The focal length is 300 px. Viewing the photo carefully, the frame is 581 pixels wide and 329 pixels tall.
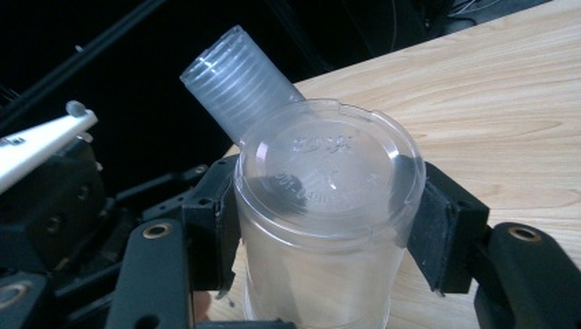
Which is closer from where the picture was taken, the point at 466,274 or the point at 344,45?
the point at 466,274

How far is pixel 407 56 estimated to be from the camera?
0.421 metres

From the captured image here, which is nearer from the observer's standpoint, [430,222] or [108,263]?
[430,222]

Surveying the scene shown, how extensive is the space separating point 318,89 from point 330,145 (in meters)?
0.476

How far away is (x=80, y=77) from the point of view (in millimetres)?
911

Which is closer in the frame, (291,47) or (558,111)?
(558,111)

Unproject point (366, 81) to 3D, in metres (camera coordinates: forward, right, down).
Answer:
(0.448, 0.115, -0.124)

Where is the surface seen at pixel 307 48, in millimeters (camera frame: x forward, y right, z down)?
(1553, 93, -602)

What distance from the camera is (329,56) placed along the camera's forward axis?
161.1cm

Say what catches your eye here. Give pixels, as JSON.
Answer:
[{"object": "single clear plastic cup", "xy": [329, 206]}]

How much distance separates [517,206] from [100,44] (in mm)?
1128

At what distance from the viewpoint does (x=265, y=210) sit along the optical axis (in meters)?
0.075

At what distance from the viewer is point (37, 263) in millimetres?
118

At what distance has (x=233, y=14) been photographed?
1.302 metres

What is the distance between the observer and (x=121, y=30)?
0.957 metres

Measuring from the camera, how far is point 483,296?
0.228ft

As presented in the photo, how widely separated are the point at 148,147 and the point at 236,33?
1051 millimetres

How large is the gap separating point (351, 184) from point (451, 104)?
0.877 ft
